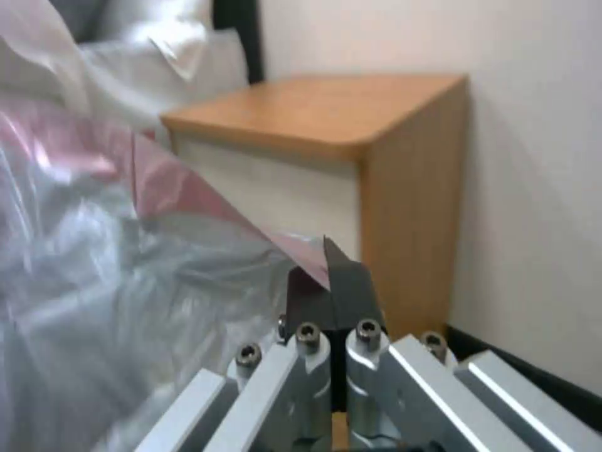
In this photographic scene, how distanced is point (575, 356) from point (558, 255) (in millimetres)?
161

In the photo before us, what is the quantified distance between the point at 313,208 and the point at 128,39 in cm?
51.4

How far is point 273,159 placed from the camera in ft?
1.209

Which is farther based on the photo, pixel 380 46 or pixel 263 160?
pixel 380 46

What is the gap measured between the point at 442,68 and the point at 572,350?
0.457m

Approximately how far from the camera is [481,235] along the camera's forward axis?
0.590 m

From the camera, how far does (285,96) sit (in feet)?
1.657

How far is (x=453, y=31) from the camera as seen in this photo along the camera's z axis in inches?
19.93

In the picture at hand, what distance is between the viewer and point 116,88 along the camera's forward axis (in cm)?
52.3

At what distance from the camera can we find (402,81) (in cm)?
49.6

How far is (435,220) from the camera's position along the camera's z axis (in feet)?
1.595

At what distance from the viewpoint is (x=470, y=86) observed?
0.516 metres

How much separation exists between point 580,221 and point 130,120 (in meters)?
0.762

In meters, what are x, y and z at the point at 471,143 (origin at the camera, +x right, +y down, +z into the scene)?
(0.306, -0.112, 0.545)

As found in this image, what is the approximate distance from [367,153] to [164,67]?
47.6cm

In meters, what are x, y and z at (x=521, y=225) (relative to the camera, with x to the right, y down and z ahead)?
(0.392, -0.001, 0.539)

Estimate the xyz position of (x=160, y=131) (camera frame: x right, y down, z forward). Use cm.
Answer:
(-26.8, -13.5, 57.5)

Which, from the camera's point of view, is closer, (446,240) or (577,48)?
(577,48)

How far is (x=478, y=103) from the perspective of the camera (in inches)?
20.38

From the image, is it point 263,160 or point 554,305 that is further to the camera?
point 554,305

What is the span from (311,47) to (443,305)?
512 mm
